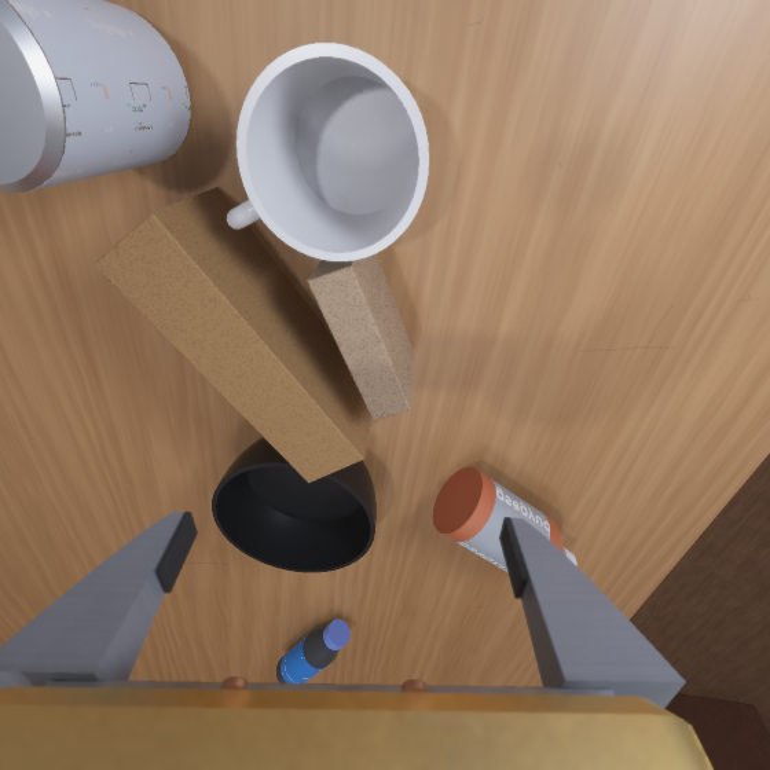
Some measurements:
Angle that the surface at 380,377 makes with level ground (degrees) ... 0°
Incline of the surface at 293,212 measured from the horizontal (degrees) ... 88°
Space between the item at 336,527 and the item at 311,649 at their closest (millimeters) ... 164 millimeters
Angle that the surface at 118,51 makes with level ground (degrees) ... 90°
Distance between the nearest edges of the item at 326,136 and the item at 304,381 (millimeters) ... 14 millimeters
